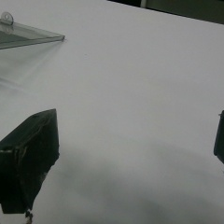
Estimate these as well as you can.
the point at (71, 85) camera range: 198 millimetres
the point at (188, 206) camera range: 124 millimetres
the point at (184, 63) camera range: 247 millimetres
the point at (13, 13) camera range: 307 millimetres
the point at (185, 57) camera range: 259 millimetres
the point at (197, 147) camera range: 157 millimetres
